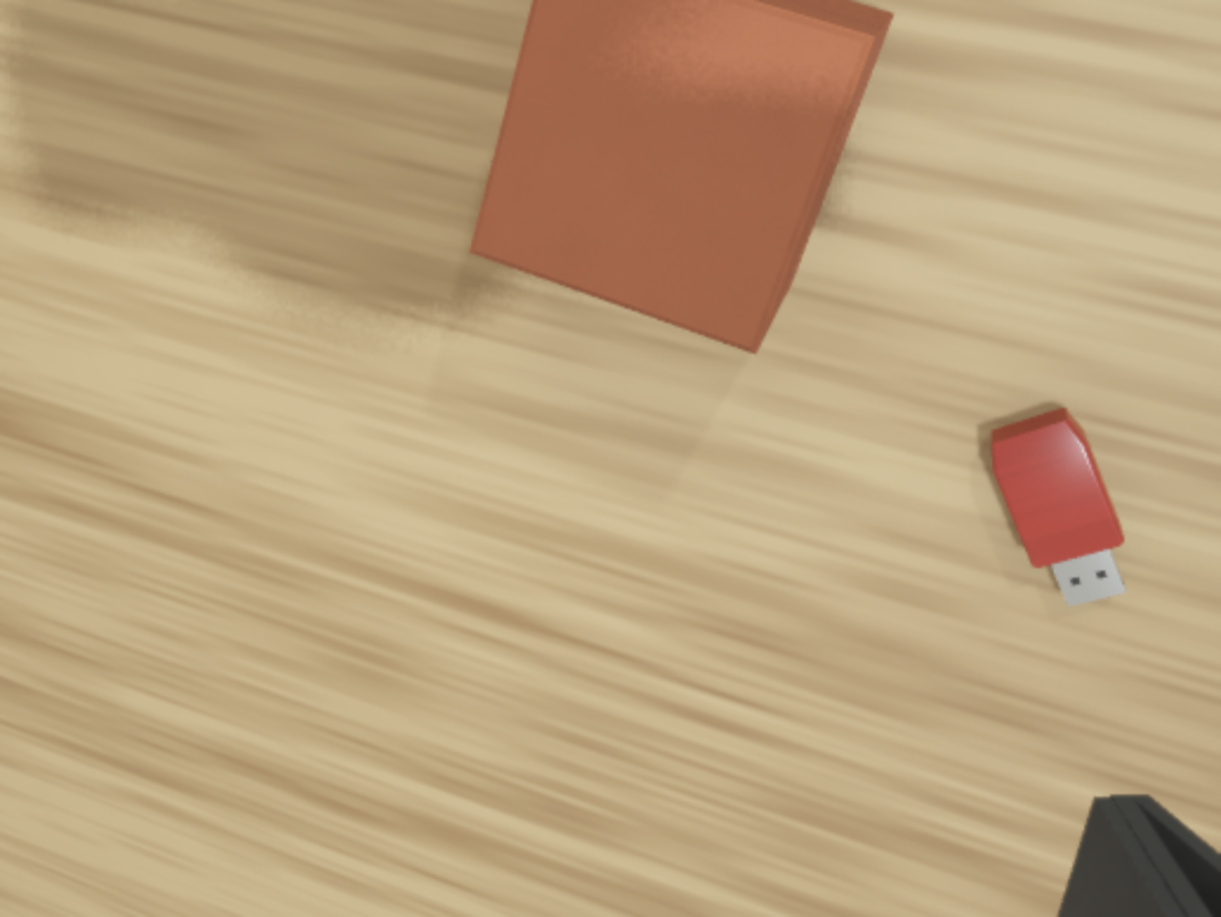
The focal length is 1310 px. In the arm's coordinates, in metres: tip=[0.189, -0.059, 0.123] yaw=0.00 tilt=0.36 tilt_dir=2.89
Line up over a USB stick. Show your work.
USB stick: pixel (1059, 503)
Where the gripper would land: (760, 317)
Offset right in the image: about 0.060 m
Offset up in the image: about -0.048 m
Image right, in the arm's axes = (cos(yaw), sin(yaw)) = (cos(0.00), sin(0.00)) = (1.000, 0.000)
Image up, in the arm's axes = (-sin(yaw), cos(yaw)) = (0.000, 1.000)
Move = offset right * image right + offset up * image up = 0.060 * (1.000, 0.000) + (-0.048) * (0.000, 1.000) = (0.060, -0.048) m
New position = tip + move = (0.189, -0.059) + (0.060, -0.048) = (0.249, -0.107) m
Length of the move = sqrt(0.060^2 + (-0.048)^2) = 0.077 m
Lined up before the move (within 0.02 m)? 0.077 >= 0.02, so no
